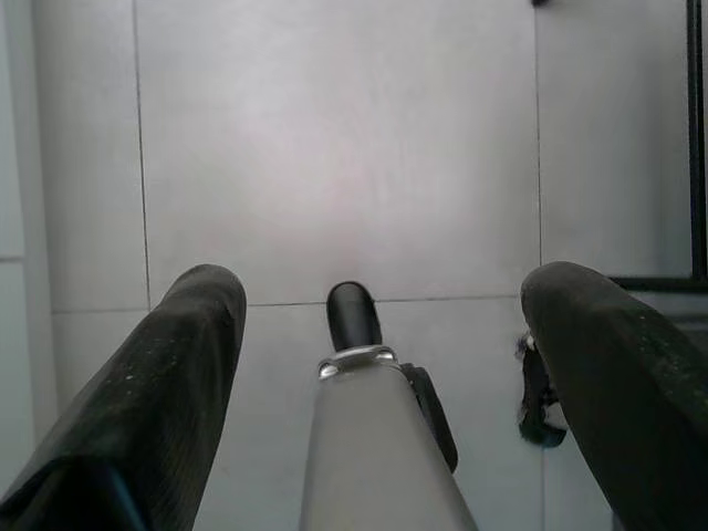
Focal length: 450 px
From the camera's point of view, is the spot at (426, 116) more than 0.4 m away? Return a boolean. true
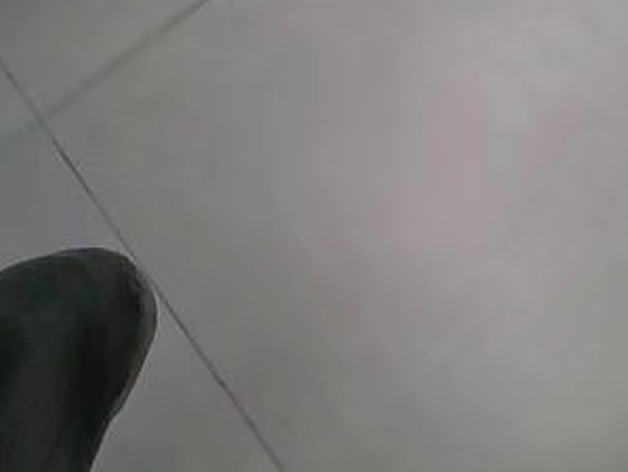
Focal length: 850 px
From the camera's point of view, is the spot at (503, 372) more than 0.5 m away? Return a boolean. true
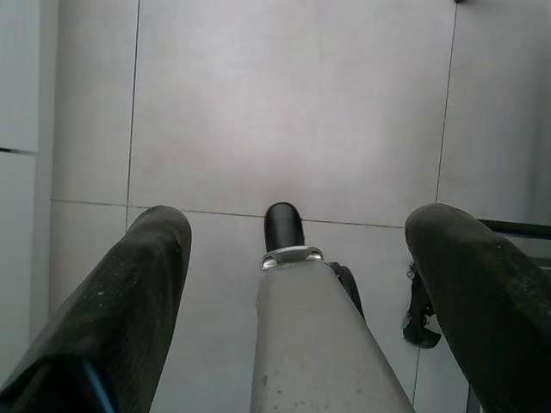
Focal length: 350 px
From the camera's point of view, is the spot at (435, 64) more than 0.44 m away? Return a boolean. true
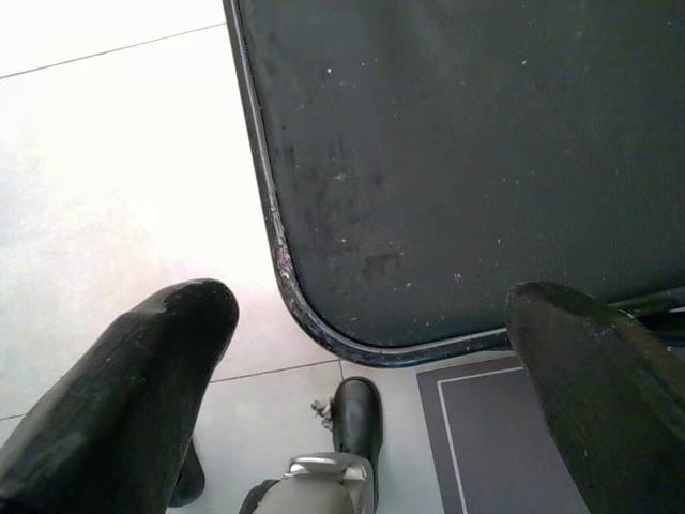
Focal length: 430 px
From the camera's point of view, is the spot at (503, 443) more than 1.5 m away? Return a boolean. false
